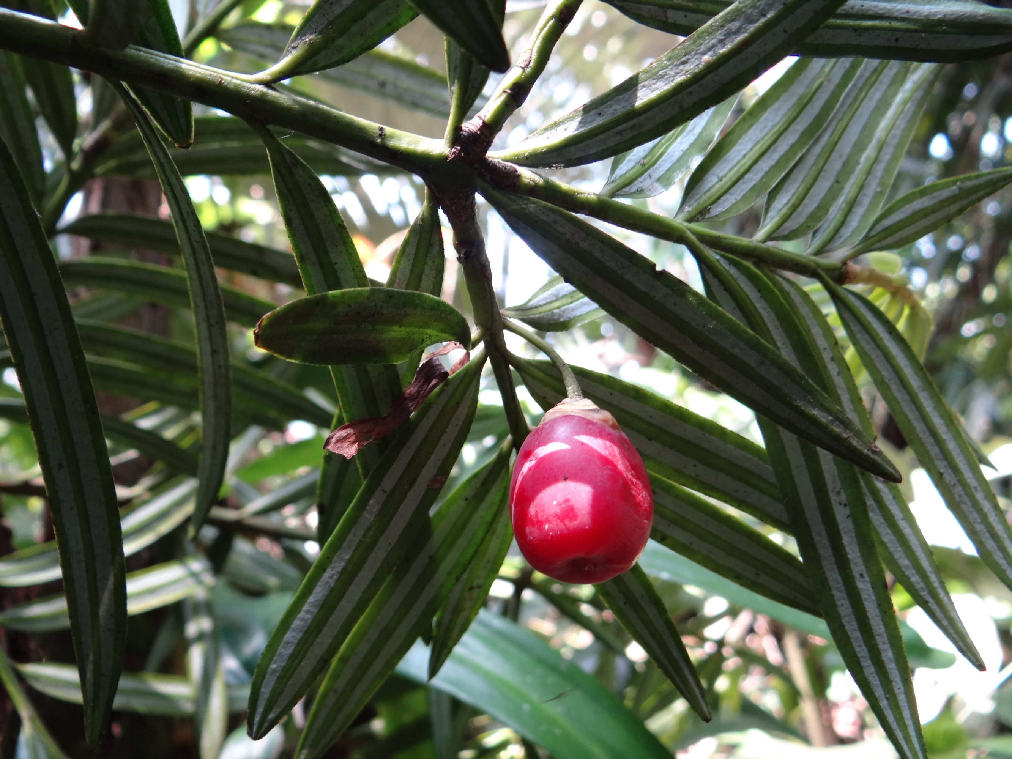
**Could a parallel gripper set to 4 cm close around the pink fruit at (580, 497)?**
Yes.

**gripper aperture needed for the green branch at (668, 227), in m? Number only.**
0.002

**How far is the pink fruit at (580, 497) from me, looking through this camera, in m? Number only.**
0.094

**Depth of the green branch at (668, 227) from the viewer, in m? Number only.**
0.111

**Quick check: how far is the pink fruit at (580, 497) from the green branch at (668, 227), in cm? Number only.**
3.6

